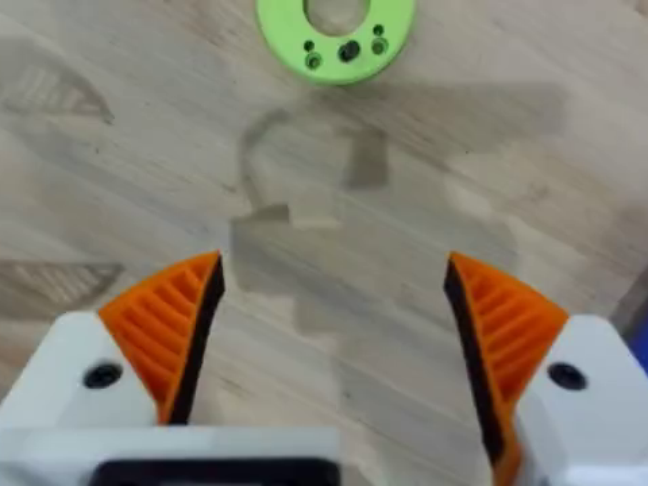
Who's closer to the camera, the spot at (447, 69) or the spot at (516, 407)?
A. the spot at (447, 69) B. the spot at (516, 407)
B
Guess how far the spot at (421, 161) is from the lens.
A. 5.7 centimeters B. 30.4 centimeters C. 10.0 centimeters D. 17.4 centimeters
B
What is the distance between the camera and the spot at (469, 150)?
A. 54.6 centimeters B. 98.7 centimeters C. 30.1 centimeters
C
What is the Euclidean distance between the spot at (469, 150) and the spot at (447, 69)?
A. 10.2 centimeters B. 5.0 centimeters
B
Tell me how far into the scene the spot at (450, 74) sits, measured from the camera.
A. 29.0 centimeters B. 17.8 centimeters
A
Estimate the distance that separates the spot at (185, 149) and the spot at (421, 161).
A. 14.6 centimeters B. 27.8 centimeters
A
If you measured straight from the spot at (317, 297) to the spot at (450, 74) with a ruler, what would you get?
A. 16.1 centimeters B. 30.4 centimeters C. 57.5 centimeters D. 108.7 centimeters
A
Estimate how far from the lens the spot at (317, 297) is.
A. 69.6 centimeters B. 32.8 centimeters
B
